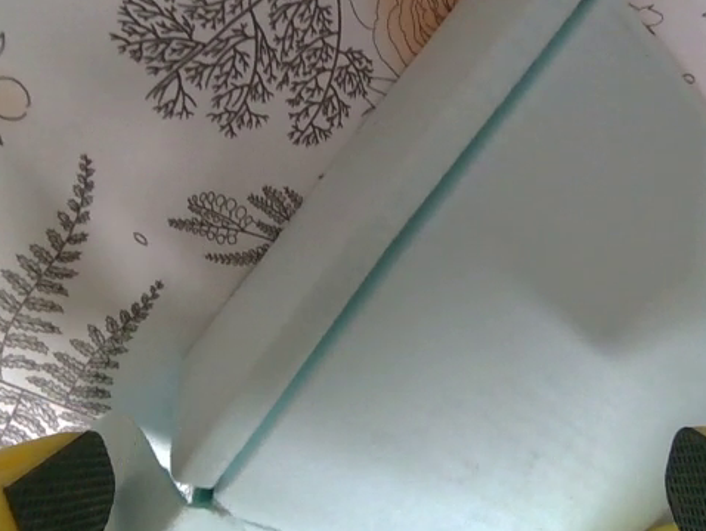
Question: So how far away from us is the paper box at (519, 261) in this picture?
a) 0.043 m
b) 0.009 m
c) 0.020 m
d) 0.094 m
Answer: d

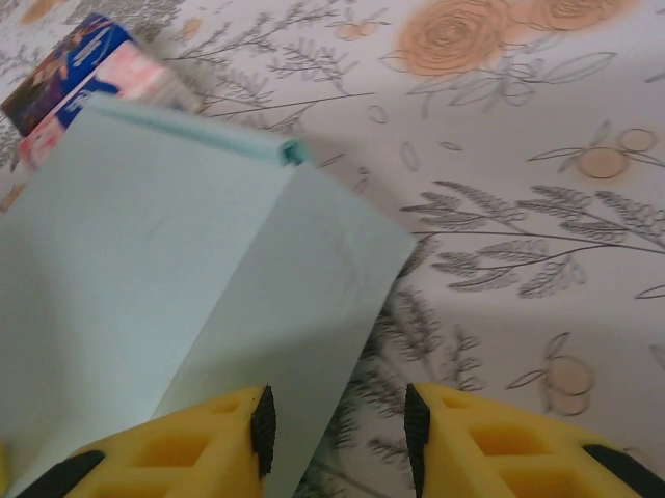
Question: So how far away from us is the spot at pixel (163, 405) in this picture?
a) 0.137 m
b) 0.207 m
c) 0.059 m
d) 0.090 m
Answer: d

